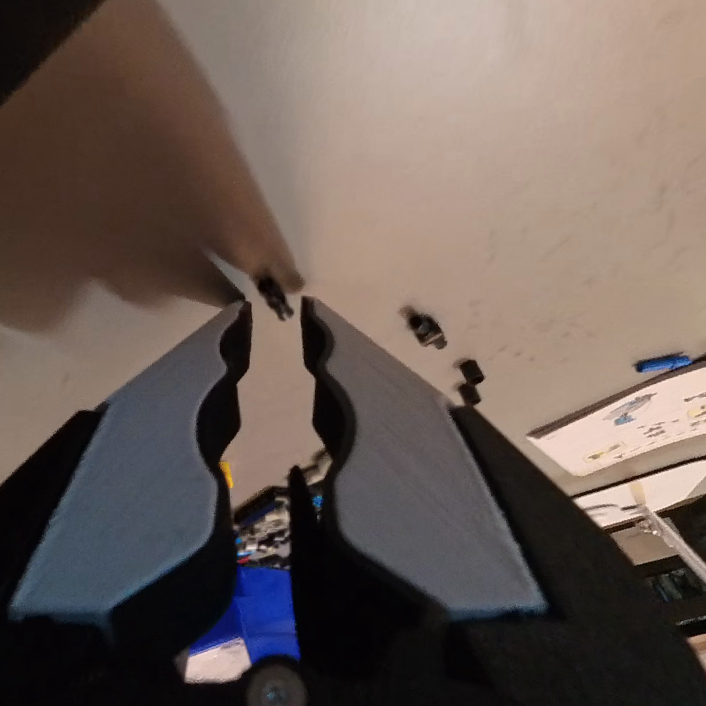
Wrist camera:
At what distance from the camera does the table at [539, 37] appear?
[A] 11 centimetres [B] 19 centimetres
[A]

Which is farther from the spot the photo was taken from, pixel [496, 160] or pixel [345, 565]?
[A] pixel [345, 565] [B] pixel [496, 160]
[B]

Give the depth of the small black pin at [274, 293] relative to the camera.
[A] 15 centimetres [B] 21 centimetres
[A]

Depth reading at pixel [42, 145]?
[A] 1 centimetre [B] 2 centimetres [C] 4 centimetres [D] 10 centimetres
[D]

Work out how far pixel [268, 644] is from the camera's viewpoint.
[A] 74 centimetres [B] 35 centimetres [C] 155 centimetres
[B]

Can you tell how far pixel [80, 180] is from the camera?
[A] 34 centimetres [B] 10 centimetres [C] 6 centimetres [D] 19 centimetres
[B]

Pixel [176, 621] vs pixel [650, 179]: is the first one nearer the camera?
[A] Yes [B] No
[A]

